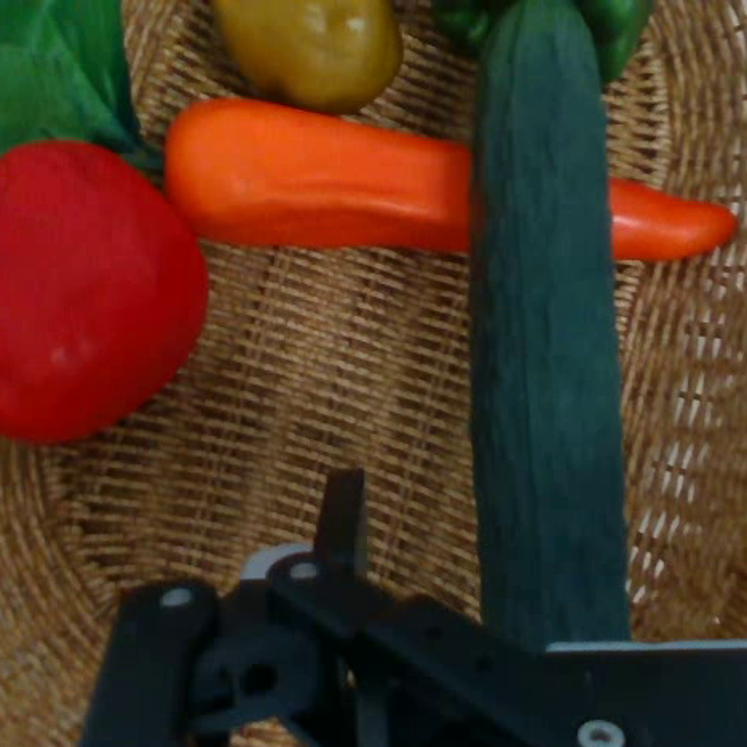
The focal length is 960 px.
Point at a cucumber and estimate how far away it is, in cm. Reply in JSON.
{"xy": [543, 315], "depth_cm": 23.8}
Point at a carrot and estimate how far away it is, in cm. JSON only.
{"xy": [260, 174], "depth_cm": 28.2}
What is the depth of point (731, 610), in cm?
24.6
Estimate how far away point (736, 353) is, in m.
0.288
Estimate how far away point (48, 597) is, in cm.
28.9
